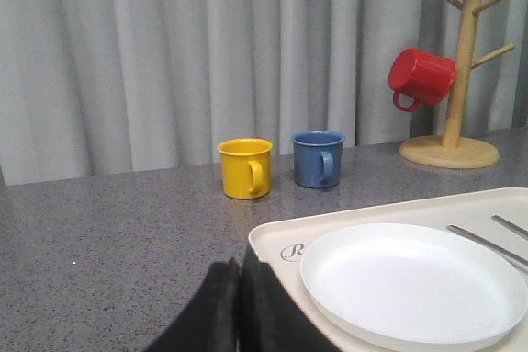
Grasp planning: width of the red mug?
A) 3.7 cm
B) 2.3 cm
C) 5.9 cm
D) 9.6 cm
D)
